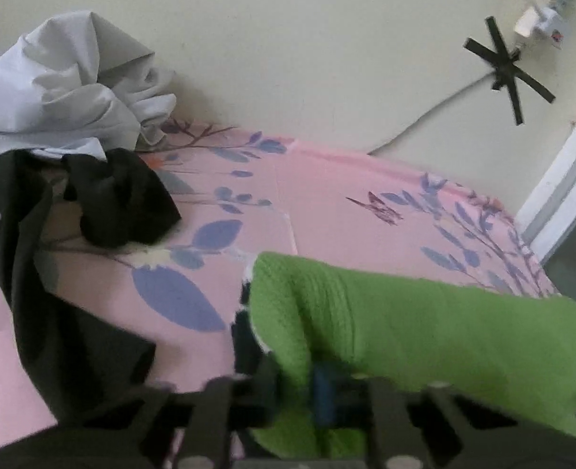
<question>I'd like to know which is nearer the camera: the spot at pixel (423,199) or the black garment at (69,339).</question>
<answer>The black garment at (69,339)</answer>
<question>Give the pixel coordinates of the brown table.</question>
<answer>I don't see any brown table in this image.</answer>
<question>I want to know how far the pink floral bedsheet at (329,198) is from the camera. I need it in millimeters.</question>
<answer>Approx. 395 mm</answer>
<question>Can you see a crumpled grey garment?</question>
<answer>Yes</answer>
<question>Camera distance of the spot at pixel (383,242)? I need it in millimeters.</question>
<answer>Approx. 355 mm</answer>
